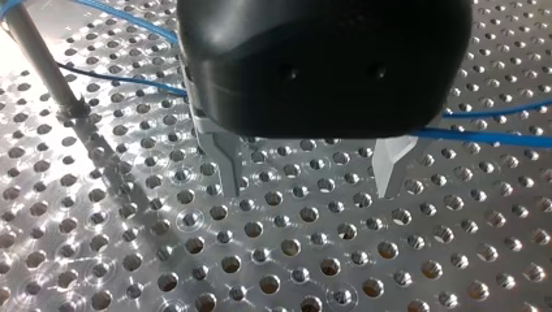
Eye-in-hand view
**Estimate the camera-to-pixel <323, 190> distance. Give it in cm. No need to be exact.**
Approx. 21 centimetres

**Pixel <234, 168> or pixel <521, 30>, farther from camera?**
Pixel <521, 30>

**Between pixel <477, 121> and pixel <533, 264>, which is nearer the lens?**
Pixel <533, 264>

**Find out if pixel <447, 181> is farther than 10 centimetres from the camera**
Yes

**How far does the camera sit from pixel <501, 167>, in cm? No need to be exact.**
Approx. 21 centimetres

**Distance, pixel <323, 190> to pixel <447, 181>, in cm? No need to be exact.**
Approx. 6 centimetres

